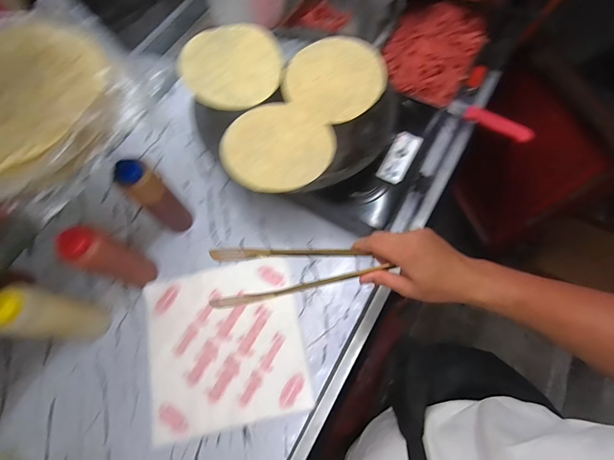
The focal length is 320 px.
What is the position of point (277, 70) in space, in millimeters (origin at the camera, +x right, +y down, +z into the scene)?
(-53, -284, 579)

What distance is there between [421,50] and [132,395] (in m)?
0.82

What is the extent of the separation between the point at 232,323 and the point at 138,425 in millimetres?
205

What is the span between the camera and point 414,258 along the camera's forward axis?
0.37m

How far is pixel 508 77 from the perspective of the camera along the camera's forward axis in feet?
2.72

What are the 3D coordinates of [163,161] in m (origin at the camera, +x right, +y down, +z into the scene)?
(-0.298, -0.143, 0.674)

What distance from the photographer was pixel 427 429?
373mm

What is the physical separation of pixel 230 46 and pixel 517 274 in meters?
0.57

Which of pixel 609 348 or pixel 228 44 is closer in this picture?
pixel 609 348

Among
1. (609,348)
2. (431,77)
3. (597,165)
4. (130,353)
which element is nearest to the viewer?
(609,348)

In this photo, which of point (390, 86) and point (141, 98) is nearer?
point (141, 98)

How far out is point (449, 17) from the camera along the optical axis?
2.172 ft

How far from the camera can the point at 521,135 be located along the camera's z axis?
0.62 m

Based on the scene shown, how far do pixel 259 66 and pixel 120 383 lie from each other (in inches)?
23.22

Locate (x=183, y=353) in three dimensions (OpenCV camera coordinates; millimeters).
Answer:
(-205, 205, 539)

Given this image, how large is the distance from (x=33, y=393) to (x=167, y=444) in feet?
0.81

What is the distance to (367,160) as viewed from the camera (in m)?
0.52

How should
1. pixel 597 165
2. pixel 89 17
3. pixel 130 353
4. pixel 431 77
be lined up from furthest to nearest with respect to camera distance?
1. pixel 597 165
2. pixel 431 77
3. pixel 130 353
4. pixel 89 17

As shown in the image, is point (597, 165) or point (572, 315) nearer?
point (572, 315)

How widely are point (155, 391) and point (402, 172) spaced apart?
0.54 meters

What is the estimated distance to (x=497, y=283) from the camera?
1.199 feet

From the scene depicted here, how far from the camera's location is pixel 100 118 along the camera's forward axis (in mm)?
344

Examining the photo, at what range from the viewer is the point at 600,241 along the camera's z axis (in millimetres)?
1291
